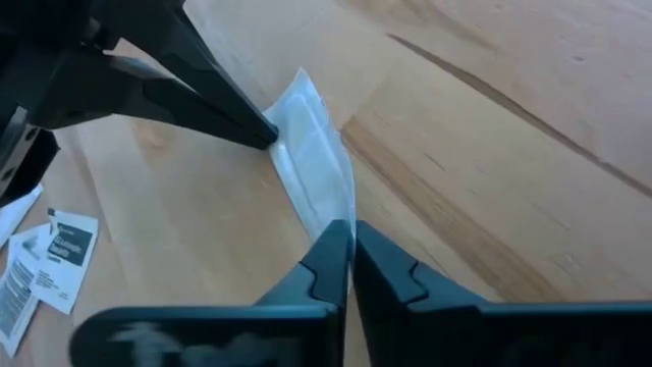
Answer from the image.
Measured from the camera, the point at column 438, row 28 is 12 cm away.
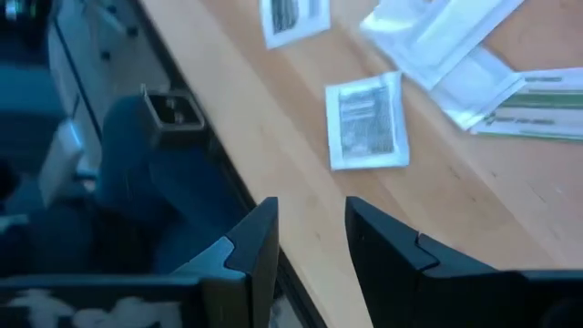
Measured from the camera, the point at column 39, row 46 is 55 cm away.
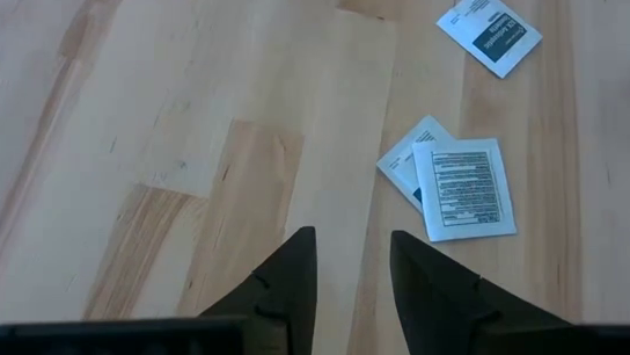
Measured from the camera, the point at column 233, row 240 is 20 cm away.
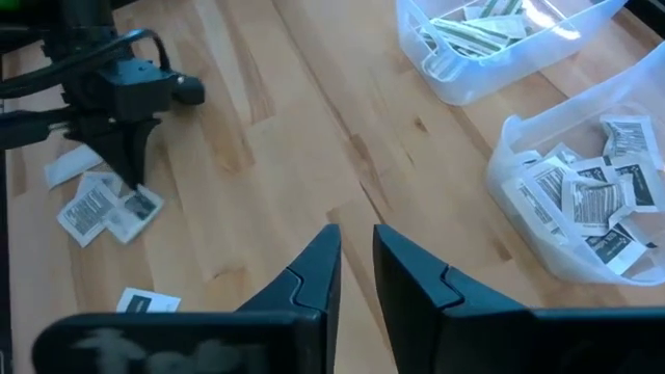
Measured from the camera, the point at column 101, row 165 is 38 cm away.
